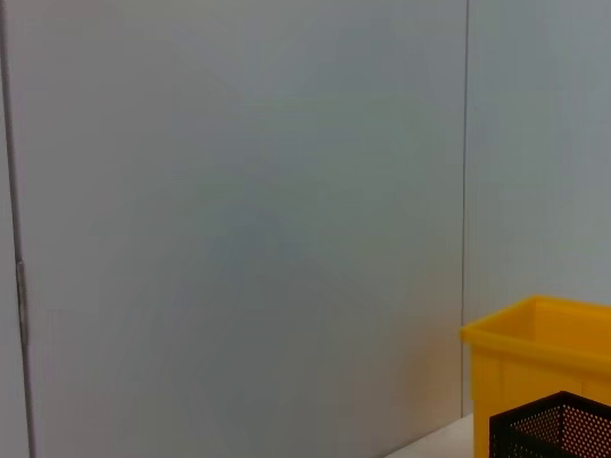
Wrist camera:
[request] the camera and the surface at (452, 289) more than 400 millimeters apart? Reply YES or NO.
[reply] YES
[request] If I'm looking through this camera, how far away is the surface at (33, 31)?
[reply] approximately 36.8 centimeters
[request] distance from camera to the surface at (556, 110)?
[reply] approximately 74.0 centimeters
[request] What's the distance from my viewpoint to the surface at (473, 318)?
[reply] approximately 67.6 centimeters
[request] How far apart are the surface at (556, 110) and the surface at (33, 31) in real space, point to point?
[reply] approximately 55.5 centimeters
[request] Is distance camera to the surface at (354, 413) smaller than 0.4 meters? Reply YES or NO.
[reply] NO
